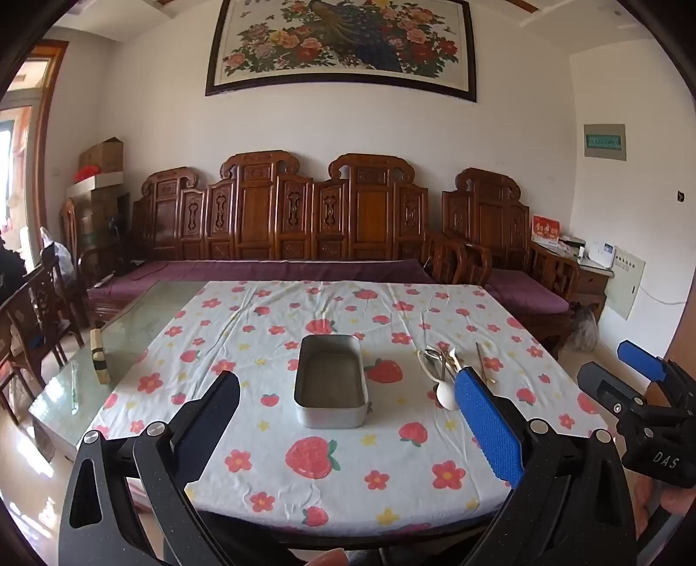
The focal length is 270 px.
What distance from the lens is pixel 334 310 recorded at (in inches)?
30.69

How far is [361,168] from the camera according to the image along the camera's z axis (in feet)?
4.810

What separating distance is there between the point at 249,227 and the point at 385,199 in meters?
0.842

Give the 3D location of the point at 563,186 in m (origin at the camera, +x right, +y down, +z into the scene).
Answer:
(1.718, -0.875, 1.470)

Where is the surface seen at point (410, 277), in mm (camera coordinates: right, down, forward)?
(317, -93, 1329)

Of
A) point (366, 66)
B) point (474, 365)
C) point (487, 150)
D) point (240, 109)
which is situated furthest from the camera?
point (487, 150)

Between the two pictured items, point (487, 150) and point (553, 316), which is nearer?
point (553, 316)

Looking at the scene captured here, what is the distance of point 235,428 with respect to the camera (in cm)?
38.5

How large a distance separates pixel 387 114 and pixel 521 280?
4.254 ft

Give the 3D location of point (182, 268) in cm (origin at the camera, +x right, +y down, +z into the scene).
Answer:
(-98.1, -16.3, 137.3)

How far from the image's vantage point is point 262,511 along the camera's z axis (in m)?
0.258

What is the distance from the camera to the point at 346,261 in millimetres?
1519

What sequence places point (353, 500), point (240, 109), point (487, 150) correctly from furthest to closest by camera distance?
point (487, 150) → point (240, 109) → point (353, 500)

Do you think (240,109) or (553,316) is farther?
(240,109)

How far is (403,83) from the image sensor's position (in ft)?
4.102

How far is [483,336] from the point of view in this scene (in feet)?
2.206

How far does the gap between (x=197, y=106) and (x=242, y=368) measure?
5.920 ft

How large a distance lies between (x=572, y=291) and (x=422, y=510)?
1498mm

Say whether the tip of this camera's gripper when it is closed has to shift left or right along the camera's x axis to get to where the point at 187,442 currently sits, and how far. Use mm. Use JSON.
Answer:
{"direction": "left", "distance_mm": 50}

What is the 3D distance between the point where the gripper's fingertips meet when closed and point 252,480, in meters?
0.318

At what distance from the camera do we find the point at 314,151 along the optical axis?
1.451 m

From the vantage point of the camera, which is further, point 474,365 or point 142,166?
point 142,166

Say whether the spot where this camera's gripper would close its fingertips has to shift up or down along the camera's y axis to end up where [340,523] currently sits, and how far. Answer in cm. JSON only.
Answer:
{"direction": "down", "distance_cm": 26.0}

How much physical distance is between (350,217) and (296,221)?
32.3 centimetres

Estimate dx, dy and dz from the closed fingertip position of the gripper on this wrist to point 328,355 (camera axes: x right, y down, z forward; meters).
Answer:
(-0.043, 0.096, 0.453)

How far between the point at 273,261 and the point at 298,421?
1219 millimetres

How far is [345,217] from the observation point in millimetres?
1530
